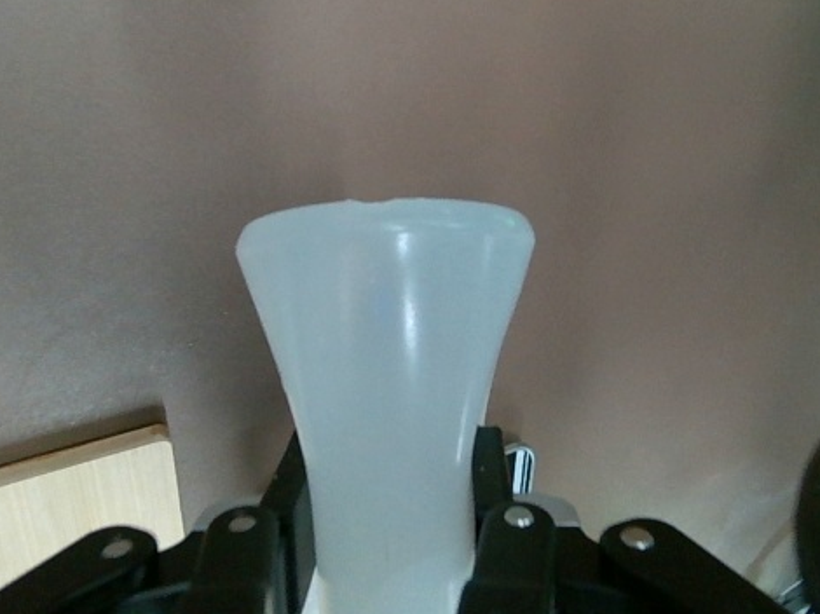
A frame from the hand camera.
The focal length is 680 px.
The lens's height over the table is 31.3 cm.
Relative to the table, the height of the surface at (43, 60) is 0.0 cm.
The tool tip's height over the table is 19.9 cm.
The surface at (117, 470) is 1.7 cm above the table.
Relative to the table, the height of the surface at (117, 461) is 1.7 cm.
